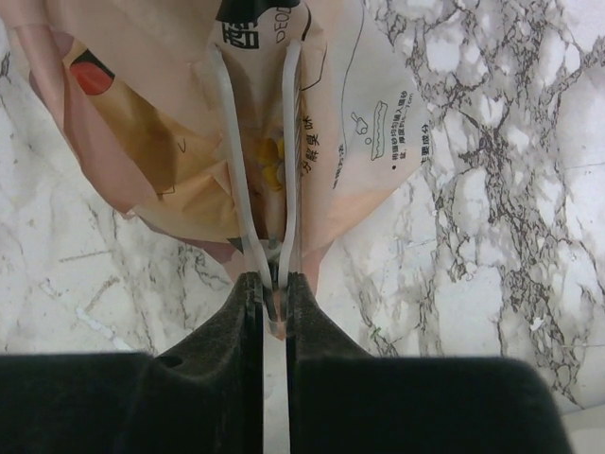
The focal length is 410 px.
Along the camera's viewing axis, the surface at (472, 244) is 247 mm out.
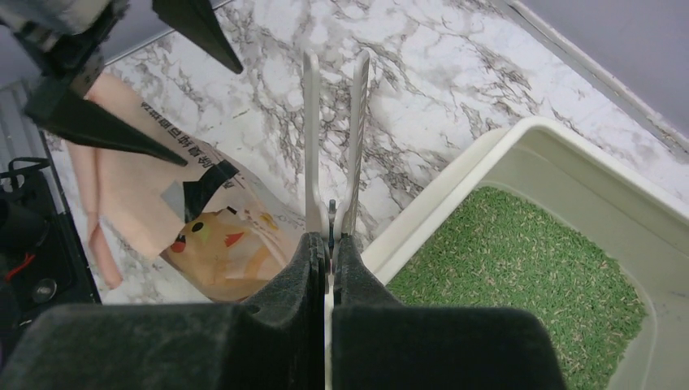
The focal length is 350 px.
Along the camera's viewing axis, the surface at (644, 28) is 435 mm out.
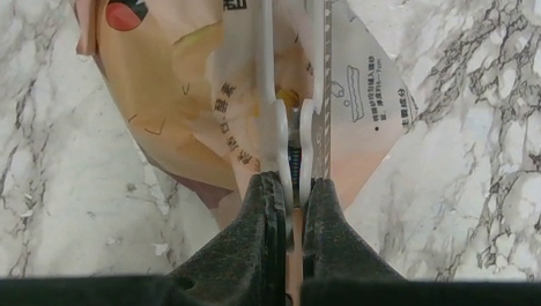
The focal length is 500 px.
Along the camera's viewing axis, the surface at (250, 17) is 163 mm out.
